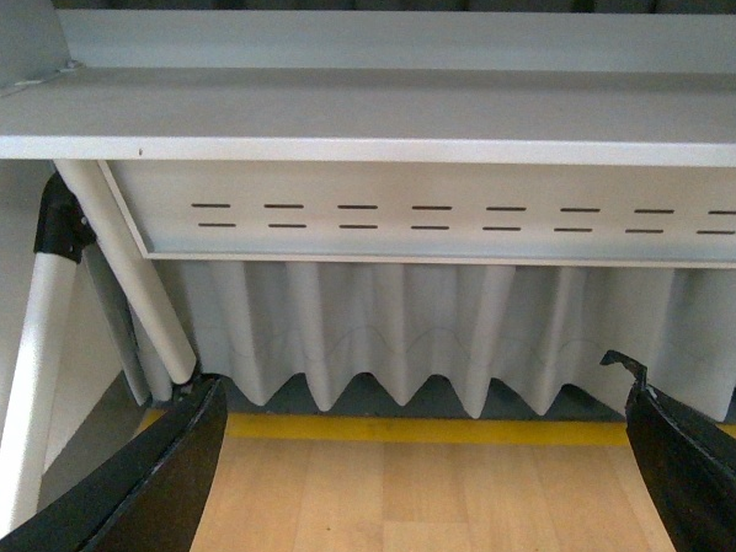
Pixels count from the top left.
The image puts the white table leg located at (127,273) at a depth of 59.9 cm.
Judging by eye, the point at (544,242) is 60.0 cm from the camera.
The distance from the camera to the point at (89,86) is 50.3 cm.
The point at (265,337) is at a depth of 77.9 cm.
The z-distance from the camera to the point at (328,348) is 76.7 cm.
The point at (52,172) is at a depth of 59.8 cm.
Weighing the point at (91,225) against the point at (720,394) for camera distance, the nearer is the point at (91,225).
